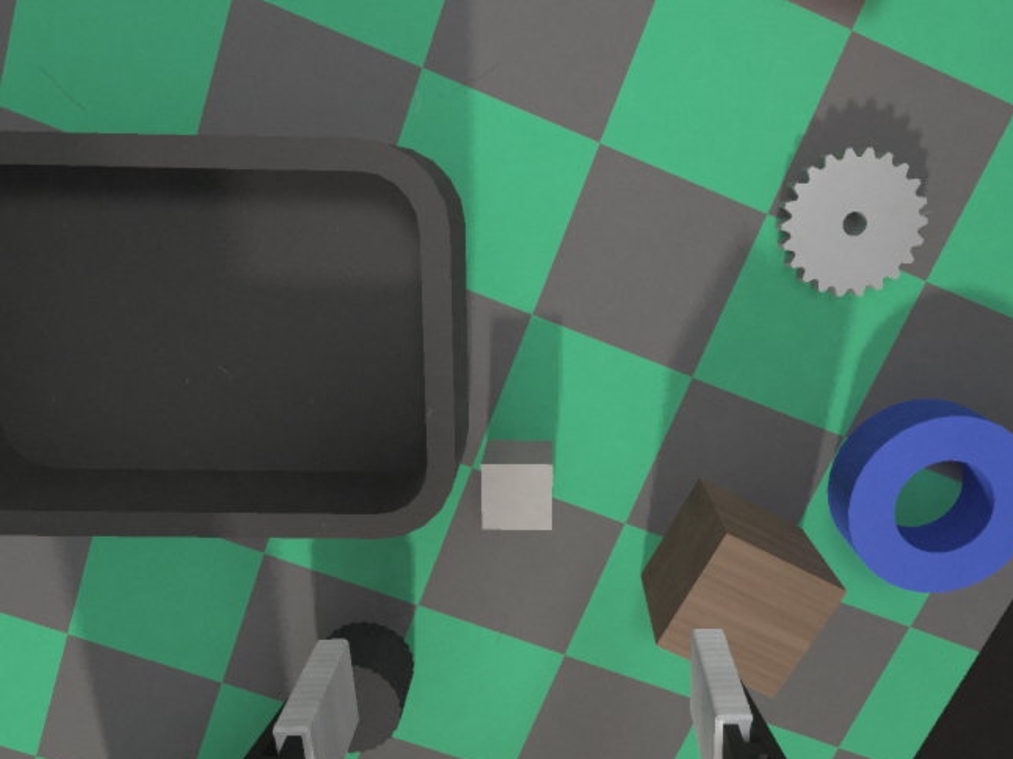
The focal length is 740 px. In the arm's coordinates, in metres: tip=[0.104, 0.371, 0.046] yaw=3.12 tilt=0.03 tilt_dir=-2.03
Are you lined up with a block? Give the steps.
Block: pixel (516, 485)
Going straight down, the gripper lands at: (535, 469)
Error right in the picture ≈ -0.006 m
Error up in the picture ≈ -0.005 m
Picture right, in the arm's axes = (cos(yaw), sin(yaw)) = (cos(3.12), sin(3.12)) = (-1.000, 0.022)
Picture up, in the arm's axes = (-sin(yaw), cos(yaw)) = (-0.022, -1.000)
Move = error right · picture right + error up · picture up = -0.006 · (-1.000, 0.022) + (-0.005) · (-0.022, -1.000) = (0.006, 0.005) m
New position = tip + move = (0.104, 0.371) + (0.006, 0.005) = (0.110, 0.376) m
Distance to move = √(0.006² + 0.005²) = 0.008 m
Lined up (within 0.02 m)? 0.008 < 0.02, so yes
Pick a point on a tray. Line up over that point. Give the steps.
Tray: pixel (228, 336)
Going straight down, the gripper lands at: (535, 469)
Error right in the picture ≈ -0.095 m
Error up in the picture ≈ 0.041 m
Picture right, in the arm's axes = (cos(yaw), sin(yaw)) = (cos(3.12), sin(3.12)) = (-1.000, 0.022)
Picture up, in the arm's axes = (-sin(yaw), cos(yaw)) = (-0.022, -1.000)
Move = error right · picture right + error up · picture up = -0.095 · (-1.000, 0.022) + 0.041 · (-0.022, -1.000) = (0.094, -0.043) m
New position = tip + move = (0.104, 0.371) + (0.094, -0.043) = (0.198, 0.328) m
Distance to move = √(0.094² + (-0.043)²) = 0.103 m
Lined up to begin with (within 0.02 m)? 0.103 ≥ 0.02, so no
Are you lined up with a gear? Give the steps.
Gear: pixel (875, 214)
Going straight down, the gripper lands at: (535, 469)
Error right in the picture ≈ 0.105 m
Error up in the picture ≈ 0.072 m
Picture right, in the arm's axes = (cos(yaw), sin(yaw)) = (cos(3.12), sin(3.12)) = (-1.000, 0.022)
Picture up, in the arm's axes = (-sin(yaw), cos(yaw)) = (-0.022, -1.000)
Move = error right · picture right + error up · picture up = 0.105 · (-1.000, 0.022) + 0.072 · (-0.022, -1.000) = (-0.107, -0.070) m
New position = tip + move = (0.104, 0.371) + (-0.107, -0.070) = (-0.003, 0.301) m
Distance to move = √((-0.107)² + (-0.070)²) = 0.128 m
Lined up (within 0.02 m)? 0.128 ≥ 0.02, so no
